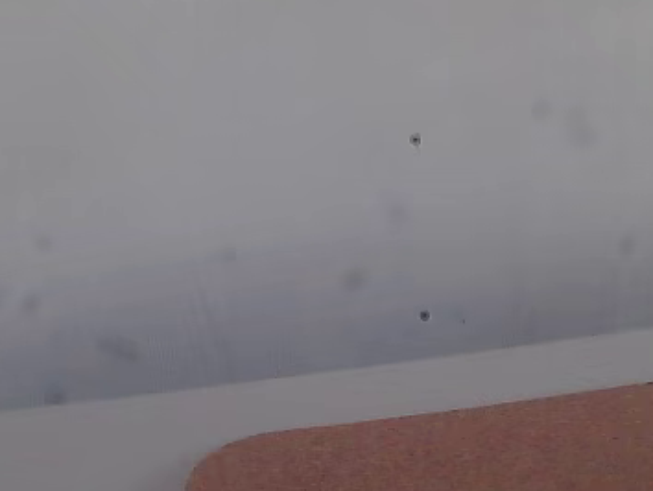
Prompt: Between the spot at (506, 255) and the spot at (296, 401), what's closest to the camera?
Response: The spot at (296, 401) is nearer.

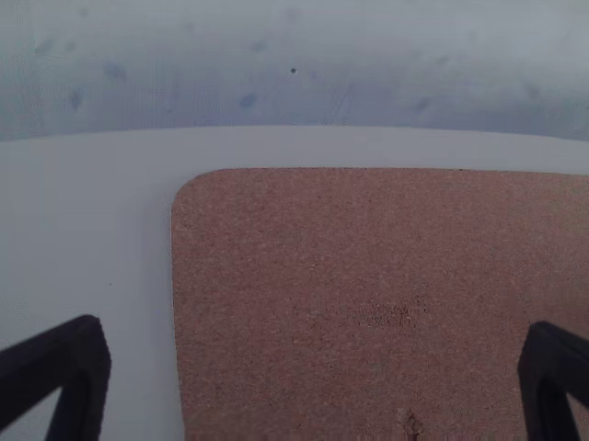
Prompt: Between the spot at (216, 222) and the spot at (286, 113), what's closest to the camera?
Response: The spot at (216, 222) is nearer.

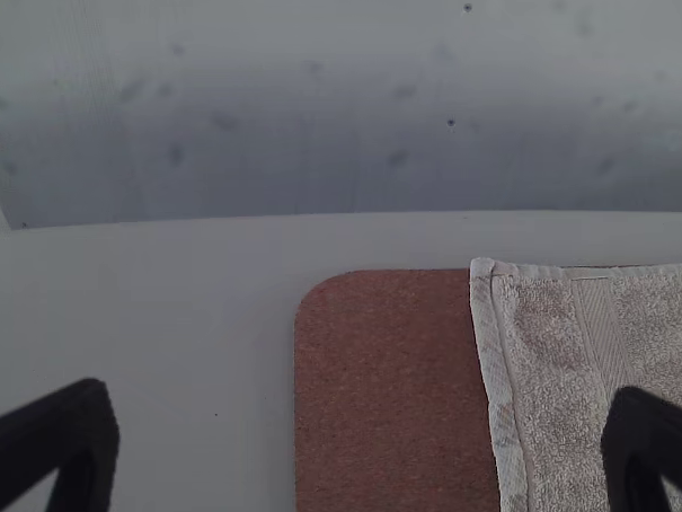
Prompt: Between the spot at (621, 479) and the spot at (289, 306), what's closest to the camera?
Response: The spot at (621, 479) is nearer.

